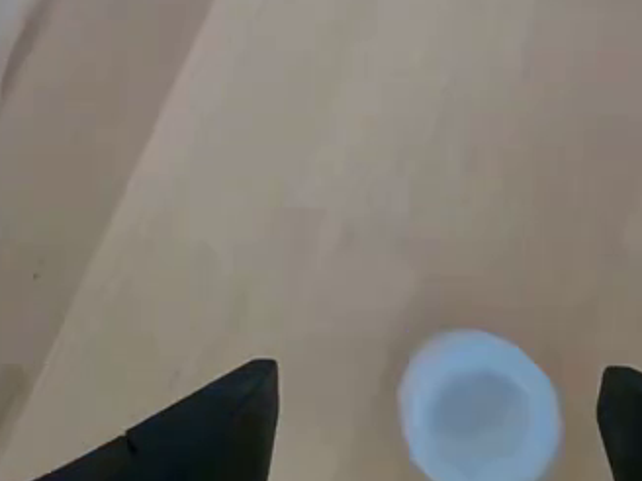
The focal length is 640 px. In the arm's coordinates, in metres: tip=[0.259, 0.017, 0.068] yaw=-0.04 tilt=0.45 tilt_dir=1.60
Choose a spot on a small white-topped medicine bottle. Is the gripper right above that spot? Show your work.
Small white-topped medicine bottle: pixel (480, 415)
Where the gripper would land: (428, 376)
Gap right in the picture ~ 0.014 m
Gap up in the picture ~ -0.010 m
Picture right, in the arm's axes = (cos(yaw), sin(yaw)) = (cos(-0.04), sin(-0.04)) = (0.999, -0.040)
Picture up, in the arm's axes = (-sin(yaw), cos(yaw)) = (0.040, 0.999)
Move = gap right * picture right + gap up * picture up = 0.014 * (0.999, -0.040) + (-0.010) * (0.040, 0.999) = (0.014, -0.011) m
New position = tip + move = (0.259, 0.017) + (0.014, -0.011) = (0.273, 0.006) m
Length of the move = sqrt(0.014**2 + (-0.011)**2) = 0.018 m
Lined up (within 0.02 m)? 0.018 < 0.02, so yes
